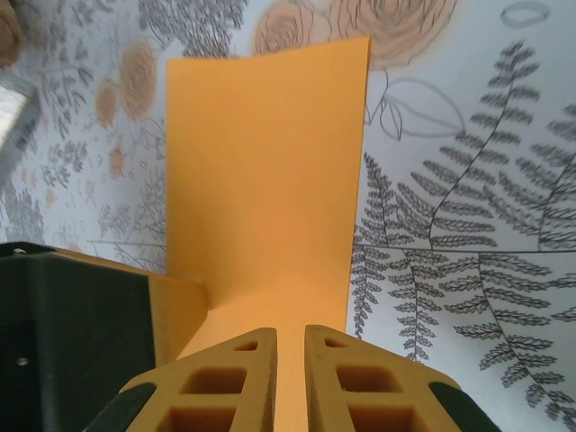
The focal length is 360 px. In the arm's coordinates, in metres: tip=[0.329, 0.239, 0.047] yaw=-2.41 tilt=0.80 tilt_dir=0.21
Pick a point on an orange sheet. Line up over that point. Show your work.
Orange sheet: pixel (265, 130)
Spot straight below the gripper: (356, 311)
Gap right in the picture ≈ -0.039 m
Gap up in the picture ≈ 0.062 m
Picture right, in the arm's axes = (cos(yaw), sin(yaw)) = (cos(-2.41), sin(-2.41)) = (-0.744, -0.668)
Picture up, in the arm's axes = (-sin(yaw), cos(yaw)) = (0.668, -0.744)
Move = gap right × picture right + gap up × picture up = -0.039 × (-0.744, -0.668) + 0.062 × (0.668, -0.744) = (0.070, -0.020) m
Goal = tip + move = (0.329, 0.239) + (0.070, -0.020) = (0.399, 0.219) m
Distance to move = √(0.070² + (-0.020)²) = 0.073 m
Lined up before the move (within 0.02 m)? 0.073 ≥ 0.02, so no
